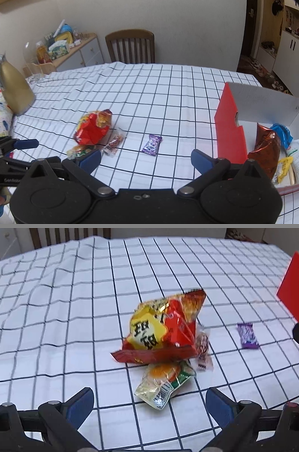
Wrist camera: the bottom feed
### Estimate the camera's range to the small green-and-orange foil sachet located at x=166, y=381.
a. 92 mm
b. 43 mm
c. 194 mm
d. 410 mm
c. 194 mm

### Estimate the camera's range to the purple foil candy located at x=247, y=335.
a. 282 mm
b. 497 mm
a. 282 mm

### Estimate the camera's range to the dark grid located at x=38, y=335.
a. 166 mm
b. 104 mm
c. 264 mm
c. 264 mm

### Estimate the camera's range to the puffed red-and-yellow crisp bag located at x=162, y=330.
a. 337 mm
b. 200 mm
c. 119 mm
b. 200 mm

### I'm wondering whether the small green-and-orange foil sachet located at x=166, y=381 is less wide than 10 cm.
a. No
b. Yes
b. Yes

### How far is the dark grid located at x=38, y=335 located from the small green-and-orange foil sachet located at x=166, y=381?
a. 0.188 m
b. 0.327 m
a. 0.188 m

